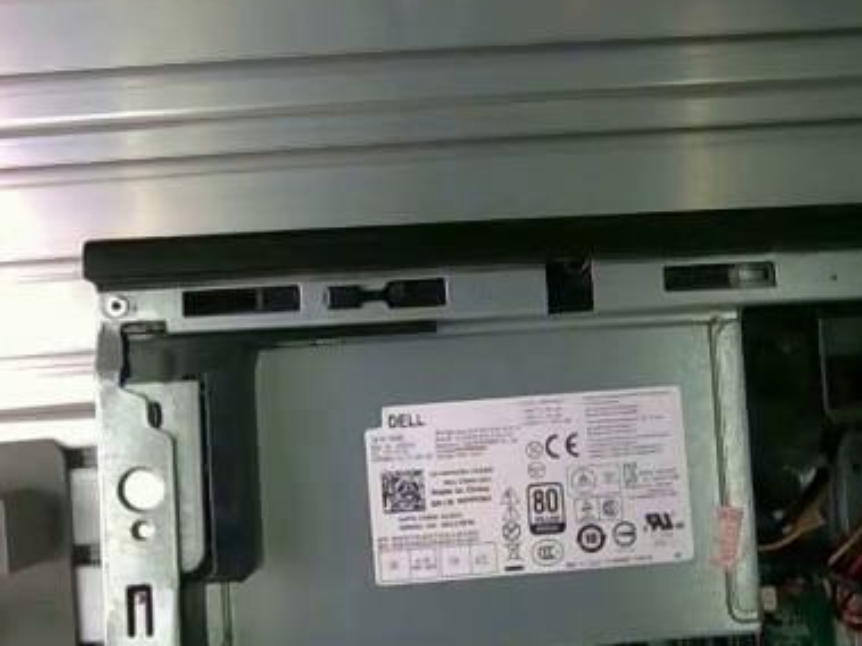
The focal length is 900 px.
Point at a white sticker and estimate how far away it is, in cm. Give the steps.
Location: (531, 485)
Endpoints: (369, 499), (686, 472)
Size in pixels = √((686 − 369)² + (499 − 472)²) = 318 px
Physical size ≈ 7.7 cm
Distance = focal length × physical size ÷ size in pixels = 900 × 7.7 ÷ 318 = 21.8 cm
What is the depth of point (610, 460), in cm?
21.7
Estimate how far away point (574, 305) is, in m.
0.210
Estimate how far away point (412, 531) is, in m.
0.215
